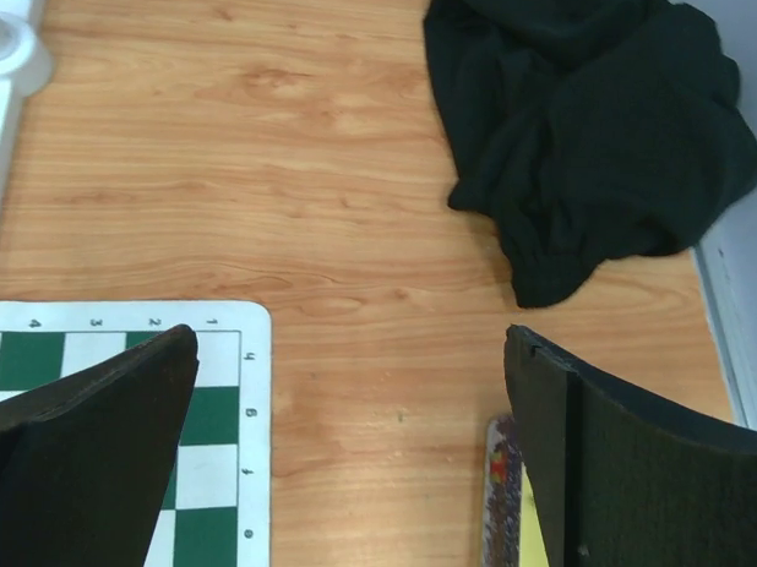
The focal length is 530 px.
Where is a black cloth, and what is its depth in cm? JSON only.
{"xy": [591, 116], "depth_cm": 34.6}
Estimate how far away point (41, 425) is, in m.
0.079
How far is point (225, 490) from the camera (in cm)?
32.8
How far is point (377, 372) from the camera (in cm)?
37.0
